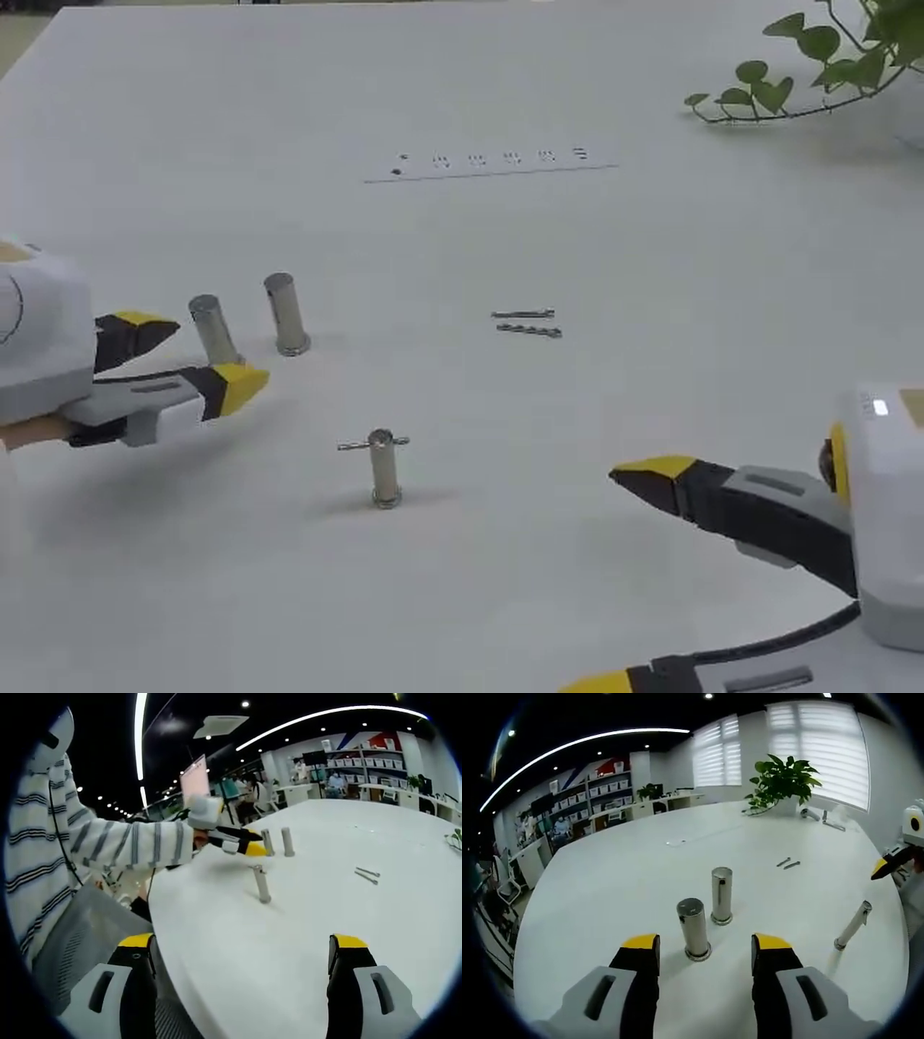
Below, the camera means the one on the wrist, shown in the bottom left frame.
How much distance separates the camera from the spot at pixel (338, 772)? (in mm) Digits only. 3265
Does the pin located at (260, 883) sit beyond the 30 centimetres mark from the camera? no
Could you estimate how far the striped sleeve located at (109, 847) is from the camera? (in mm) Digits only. 237
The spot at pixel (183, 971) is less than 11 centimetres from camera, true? no
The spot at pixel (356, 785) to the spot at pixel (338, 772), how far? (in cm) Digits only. 70.2
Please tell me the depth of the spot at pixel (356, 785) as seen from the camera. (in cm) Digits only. 300.7
